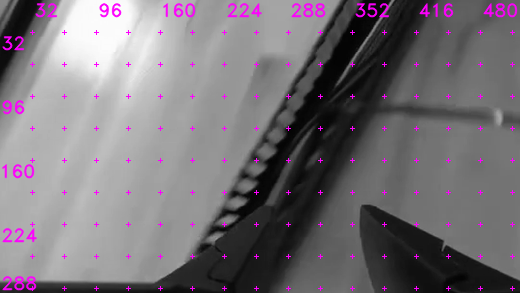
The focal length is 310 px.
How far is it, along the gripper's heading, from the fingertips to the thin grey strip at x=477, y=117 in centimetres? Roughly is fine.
Approximately 12 cm
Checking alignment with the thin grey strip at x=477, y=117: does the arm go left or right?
Right
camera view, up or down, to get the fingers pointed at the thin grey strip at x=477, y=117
Up
